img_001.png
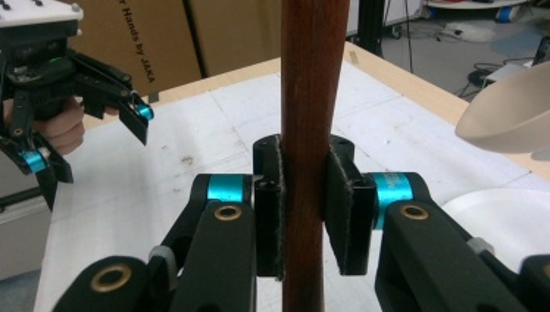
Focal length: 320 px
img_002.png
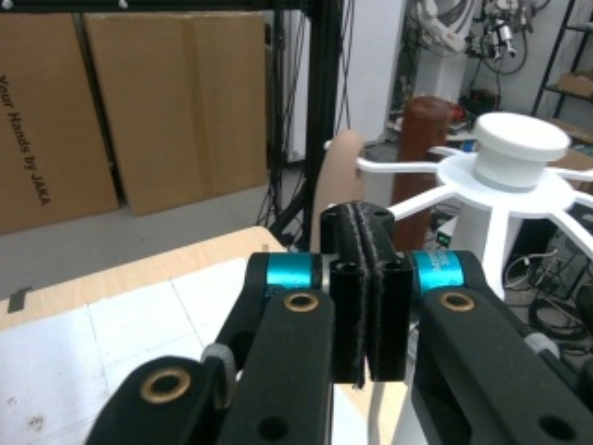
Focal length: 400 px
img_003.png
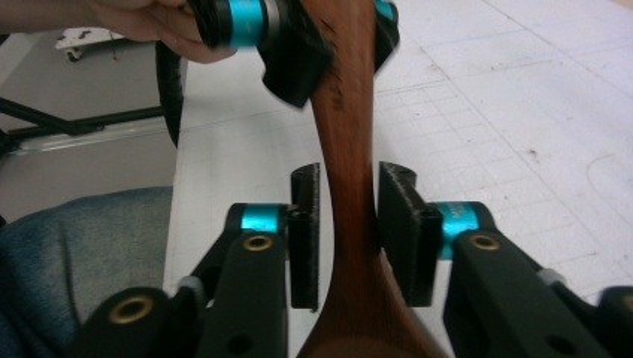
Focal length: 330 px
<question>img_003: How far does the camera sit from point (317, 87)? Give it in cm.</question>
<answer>7.7 centimetres</answer>
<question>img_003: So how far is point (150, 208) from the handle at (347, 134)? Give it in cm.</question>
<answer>27.8 centimetres</answer>
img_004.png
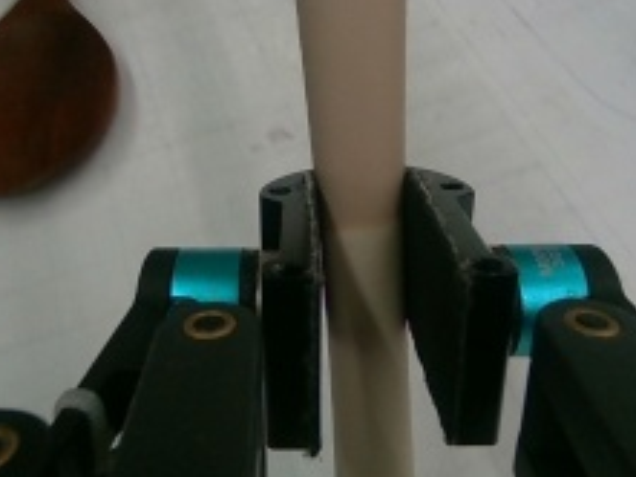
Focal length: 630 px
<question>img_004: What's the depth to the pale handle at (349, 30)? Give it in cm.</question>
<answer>8.1 centimetres</answer>
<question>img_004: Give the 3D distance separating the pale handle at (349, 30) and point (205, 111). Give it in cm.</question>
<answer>16.3 centimetres</answer>
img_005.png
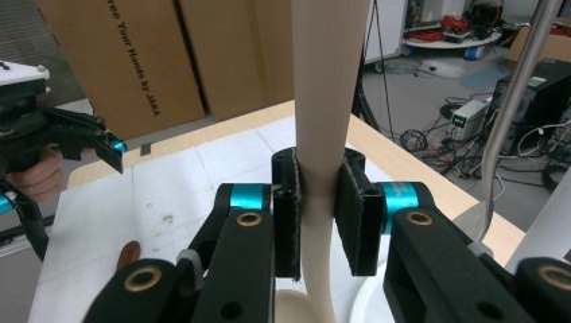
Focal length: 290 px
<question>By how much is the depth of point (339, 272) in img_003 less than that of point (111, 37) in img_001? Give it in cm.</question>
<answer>156.2 centimetres</answer>
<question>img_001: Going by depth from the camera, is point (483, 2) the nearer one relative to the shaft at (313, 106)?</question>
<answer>no</answer>
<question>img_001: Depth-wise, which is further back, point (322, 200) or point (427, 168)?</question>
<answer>point (427, 168)</answer>
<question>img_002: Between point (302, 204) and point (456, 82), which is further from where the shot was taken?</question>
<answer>point (456, 82)</answer>
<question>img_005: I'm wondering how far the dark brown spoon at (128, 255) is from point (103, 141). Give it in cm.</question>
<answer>16.0 centimetres</answer>
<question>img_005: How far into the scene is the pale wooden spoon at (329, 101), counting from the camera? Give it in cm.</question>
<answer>7.5 centimetres</answer>
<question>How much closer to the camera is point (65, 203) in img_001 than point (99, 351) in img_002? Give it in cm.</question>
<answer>18.1 centimetres</answer>
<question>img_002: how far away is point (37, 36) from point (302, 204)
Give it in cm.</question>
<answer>118.3 centimetres</answer>
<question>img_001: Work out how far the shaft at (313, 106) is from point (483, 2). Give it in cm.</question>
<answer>291.4 centimetres</answer>
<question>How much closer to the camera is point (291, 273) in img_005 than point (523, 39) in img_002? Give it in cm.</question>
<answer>279.3 centimetres</answer>
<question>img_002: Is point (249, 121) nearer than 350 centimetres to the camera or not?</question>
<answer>yes</answer>
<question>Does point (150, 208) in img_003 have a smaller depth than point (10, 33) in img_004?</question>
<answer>no</answer>
